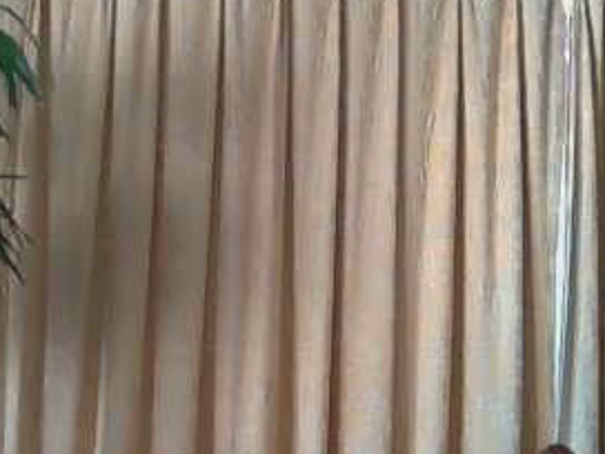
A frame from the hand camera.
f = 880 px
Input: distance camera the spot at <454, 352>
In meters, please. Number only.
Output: 2.498
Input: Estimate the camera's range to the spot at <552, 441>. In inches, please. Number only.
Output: 94.5
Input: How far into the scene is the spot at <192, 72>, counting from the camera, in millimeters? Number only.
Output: 2663
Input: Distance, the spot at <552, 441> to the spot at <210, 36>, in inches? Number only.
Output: 60.1
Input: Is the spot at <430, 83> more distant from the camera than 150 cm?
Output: yes
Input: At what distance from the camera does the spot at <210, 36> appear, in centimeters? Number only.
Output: 268.4
